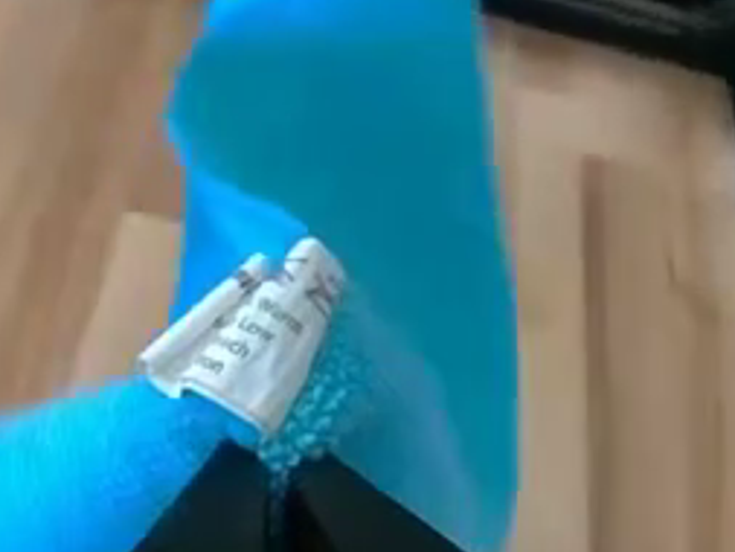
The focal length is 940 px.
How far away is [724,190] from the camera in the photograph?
54.5 cm

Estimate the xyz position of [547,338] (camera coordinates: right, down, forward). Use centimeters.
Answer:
(8.0, 2.9, 45.1)

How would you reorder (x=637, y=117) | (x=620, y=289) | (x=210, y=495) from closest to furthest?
(x=210, y=495)
(x=620, y=289)
(x=637, y=117)

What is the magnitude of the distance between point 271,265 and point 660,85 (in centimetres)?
50.6

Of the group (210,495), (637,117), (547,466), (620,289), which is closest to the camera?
(210,495)

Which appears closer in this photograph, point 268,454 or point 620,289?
point 268,454

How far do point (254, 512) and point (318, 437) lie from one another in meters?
0.028

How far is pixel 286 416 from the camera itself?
4.27 inches

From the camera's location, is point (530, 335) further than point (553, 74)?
No

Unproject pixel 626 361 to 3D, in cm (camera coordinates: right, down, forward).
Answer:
(11.6, 4.0, 45.7)

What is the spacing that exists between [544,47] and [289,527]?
0.516 metres

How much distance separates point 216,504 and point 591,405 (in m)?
0.371

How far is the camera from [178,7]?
1.655 feet

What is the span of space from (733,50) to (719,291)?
0.164 metres

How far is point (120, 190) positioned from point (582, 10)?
0.983 ft

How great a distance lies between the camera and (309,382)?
0.114m

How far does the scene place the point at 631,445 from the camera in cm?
43.1

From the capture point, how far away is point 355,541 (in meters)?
0.078

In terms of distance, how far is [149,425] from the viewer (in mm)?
109

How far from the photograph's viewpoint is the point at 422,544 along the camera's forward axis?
78mm

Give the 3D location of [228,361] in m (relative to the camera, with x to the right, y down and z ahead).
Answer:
(-0.016, 0.010, 0.108)

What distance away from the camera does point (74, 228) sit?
1.330ft

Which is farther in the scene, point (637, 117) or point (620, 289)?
point (637, 117)
